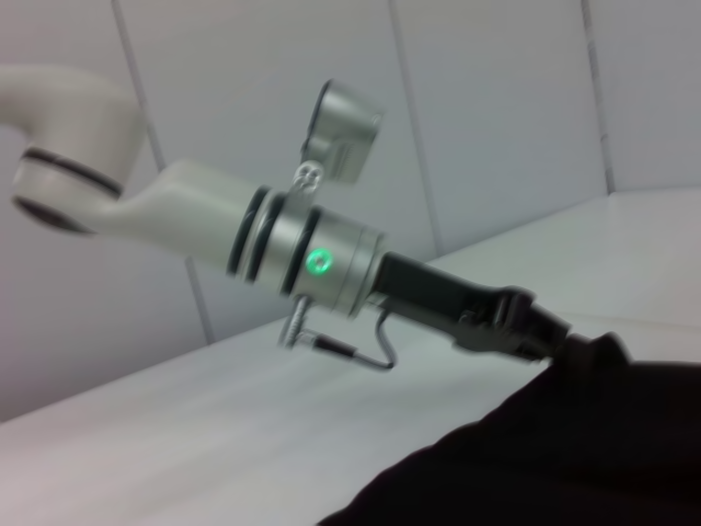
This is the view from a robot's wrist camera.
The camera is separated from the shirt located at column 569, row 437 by 37.8 cm.
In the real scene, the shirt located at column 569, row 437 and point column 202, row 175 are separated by 26.0 cm, point to point.
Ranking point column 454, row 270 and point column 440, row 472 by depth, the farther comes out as point column 454, row 270.
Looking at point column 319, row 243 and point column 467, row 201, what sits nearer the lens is point column 319, row 243.
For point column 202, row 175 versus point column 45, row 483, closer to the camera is point column 202, row 175.
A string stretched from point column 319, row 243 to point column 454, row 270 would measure 55.8 cm.
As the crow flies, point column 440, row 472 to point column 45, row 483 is 32.0 cm.
